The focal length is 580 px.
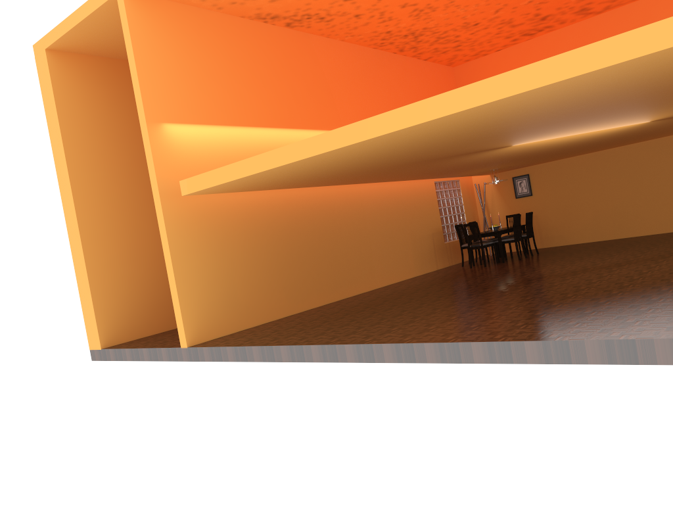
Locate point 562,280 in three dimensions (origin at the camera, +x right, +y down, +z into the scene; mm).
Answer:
(2675, 330, 6886)

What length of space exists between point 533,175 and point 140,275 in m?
7.97

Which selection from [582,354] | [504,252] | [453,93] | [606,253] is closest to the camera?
[582,354]

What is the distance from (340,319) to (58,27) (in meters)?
5.33

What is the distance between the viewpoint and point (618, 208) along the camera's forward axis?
11.1 metres

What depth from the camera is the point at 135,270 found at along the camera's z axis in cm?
864

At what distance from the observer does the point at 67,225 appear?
8242 mm

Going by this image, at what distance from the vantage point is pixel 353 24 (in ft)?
29.8

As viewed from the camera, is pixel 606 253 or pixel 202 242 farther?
pixel 606 253

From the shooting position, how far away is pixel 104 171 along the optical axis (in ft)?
27.7

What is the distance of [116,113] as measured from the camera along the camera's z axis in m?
8.69

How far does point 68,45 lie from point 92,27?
2.21 ft

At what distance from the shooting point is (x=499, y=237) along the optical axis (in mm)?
10318

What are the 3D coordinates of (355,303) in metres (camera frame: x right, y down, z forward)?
(0.27, 0.72, 8.21)

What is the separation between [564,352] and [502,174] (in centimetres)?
896

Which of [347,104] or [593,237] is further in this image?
[593,237]

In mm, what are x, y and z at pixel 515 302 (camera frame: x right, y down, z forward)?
(1810, 508, 5891)

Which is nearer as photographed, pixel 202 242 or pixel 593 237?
pixel 202 242

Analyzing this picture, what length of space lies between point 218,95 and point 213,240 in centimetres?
192

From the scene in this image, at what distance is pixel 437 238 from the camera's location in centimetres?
1143

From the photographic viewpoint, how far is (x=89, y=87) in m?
8.41

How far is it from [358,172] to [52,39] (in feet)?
14.8

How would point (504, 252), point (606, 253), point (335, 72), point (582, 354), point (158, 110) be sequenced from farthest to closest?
point (504, 252) > point (335, 72) > point (606, 253) > point (158, 110) > point (582, 354)
